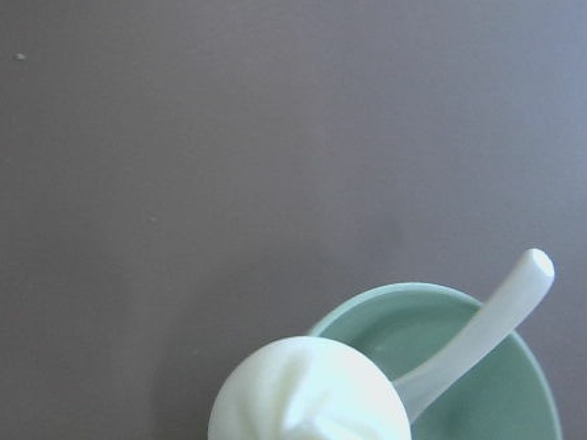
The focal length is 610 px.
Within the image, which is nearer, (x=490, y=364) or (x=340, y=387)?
(x=340, y=387)

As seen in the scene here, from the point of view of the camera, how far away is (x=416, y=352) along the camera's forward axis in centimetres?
29.1

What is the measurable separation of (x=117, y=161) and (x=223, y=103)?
6.1 centimetres

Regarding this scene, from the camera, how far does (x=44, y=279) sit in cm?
25.4

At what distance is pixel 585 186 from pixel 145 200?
10.45 inches

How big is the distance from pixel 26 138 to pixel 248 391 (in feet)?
0.513

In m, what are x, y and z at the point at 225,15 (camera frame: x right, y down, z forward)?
(-0.035, -0.106, 0.314)

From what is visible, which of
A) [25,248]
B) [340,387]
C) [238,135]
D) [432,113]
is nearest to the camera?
[340,387]

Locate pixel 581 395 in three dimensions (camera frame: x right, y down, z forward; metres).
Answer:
(0.157, 0.096, 0.346)

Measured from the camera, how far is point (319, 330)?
0.252 meters

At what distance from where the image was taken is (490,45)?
0.378m

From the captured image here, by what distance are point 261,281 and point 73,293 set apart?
85 mm

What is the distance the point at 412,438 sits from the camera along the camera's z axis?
297 millimetres

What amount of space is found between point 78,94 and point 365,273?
164 mm

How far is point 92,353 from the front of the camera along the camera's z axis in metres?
0.255

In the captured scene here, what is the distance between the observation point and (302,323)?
0.964ft

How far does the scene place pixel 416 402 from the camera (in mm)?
278

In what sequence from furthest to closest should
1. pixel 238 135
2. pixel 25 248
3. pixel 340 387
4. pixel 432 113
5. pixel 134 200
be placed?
pixel 432 113 > pixel 238 135 > pixel 134 200 > pixel 25 248 > pixel 340 387

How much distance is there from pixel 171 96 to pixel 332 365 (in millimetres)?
165

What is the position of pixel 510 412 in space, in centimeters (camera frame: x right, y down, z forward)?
(9.8, 8.8, 28.6)

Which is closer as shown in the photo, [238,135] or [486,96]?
[238,135]

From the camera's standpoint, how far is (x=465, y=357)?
0.270 metres

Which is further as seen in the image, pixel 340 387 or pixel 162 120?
pixel 162 120
